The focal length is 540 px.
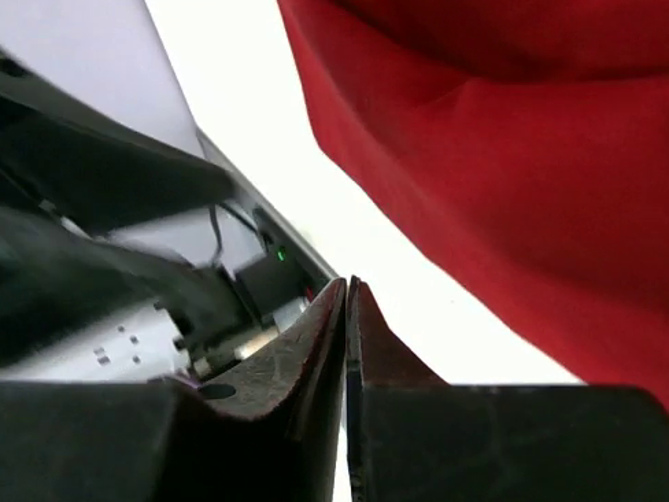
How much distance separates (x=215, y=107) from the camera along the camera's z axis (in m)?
0.601

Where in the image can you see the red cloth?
(576, 102)

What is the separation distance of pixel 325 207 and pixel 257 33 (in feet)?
0.455

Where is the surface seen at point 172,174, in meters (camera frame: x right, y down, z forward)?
(-0.052, -0.025, 0.175)

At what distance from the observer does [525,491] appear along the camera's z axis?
0.030m

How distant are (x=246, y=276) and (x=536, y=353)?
374mm

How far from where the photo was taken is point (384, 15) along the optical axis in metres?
0.183

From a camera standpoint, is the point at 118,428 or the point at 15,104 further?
the point at 15,104

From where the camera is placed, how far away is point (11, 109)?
16.9cm

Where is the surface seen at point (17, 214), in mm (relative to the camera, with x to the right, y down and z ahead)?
(-85, -10, 148)

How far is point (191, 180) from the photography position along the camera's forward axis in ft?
0.577

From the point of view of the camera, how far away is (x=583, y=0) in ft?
0.394

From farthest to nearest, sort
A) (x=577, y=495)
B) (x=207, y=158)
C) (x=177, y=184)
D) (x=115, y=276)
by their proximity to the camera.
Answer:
(x=207, y=158) > (x=177, y=184) > (x=115, y=276) > (x=577, y=495)

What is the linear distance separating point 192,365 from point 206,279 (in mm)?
87

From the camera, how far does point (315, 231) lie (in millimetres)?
492

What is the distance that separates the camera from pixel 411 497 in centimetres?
3.0

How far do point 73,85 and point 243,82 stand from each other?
1.102 feet

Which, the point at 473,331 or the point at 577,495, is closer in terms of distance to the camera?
the point at 577,495
